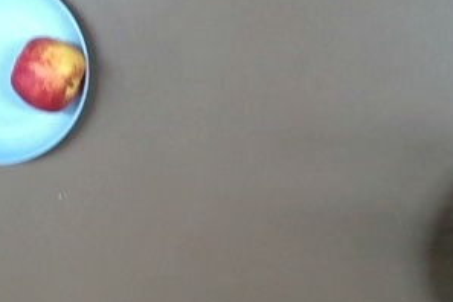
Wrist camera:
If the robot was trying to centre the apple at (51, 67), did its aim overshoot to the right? yes
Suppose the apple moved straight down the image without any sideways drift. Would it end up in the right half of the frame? no
